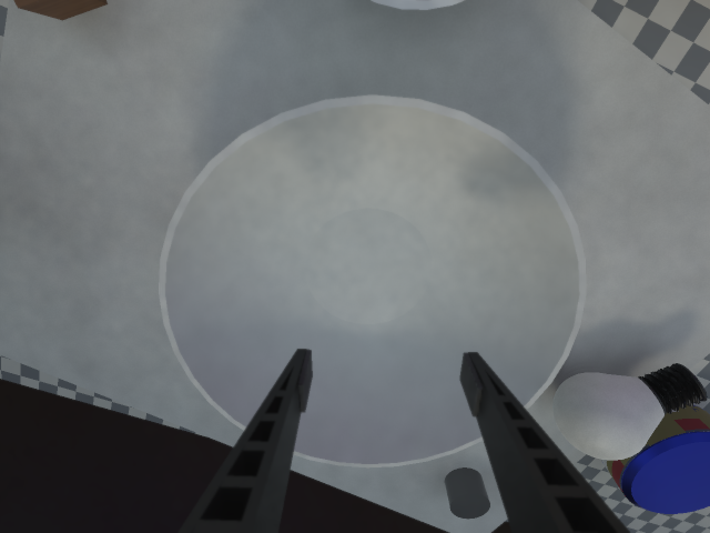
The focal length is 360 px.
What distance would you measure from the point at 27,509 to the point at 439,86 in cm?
67.7

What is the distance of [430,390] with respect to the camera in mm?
233

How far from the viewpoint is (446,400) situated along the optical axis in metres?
0.23

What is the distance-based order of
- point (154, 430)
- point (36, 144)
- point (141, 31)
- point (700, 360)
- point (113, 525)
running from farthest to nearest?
1. point (154, 430)
2. point (113, 525)
3. point (700, 360)
4. point (36, 144)
5. point (141, 31)

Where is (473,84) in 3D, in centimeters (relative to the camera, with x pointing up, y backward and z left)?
(9.5, -18.9, -6.2)

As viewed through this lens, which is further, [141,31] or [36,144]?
[36,144]

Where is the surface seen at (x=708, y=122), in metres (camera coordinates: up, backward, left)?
(0.077, -0.194, -0.190)

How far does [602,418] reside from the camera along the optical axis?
0.22m

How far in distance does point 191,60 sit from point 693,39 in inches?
9.96

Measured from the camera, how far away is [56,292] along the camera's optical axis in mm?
245

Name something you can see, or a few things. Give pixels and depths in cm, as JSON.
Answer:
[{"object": "bulb", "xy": [621, 409], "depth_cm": 22.0}, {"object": "bowl", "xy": [372, 274], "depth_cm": 23.1}, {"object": "cap", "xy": [466, 493], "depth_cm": 28.8}, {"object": "can", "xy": [669, 465], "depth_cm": 25.2}]

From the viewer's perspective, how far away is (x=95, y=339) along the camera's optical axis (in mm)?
261

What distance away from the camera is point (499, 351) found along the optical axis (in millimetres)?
213

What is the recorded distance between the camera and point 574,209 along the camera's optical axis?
215 millimetres

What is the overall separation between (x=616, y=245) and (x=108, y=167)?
1.013 ft

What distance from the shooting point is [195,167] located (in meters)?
0.21

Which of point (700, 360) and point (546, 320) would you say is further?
point (700, 360)

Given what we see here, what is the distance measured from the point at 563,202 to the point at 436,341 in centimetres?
12.2
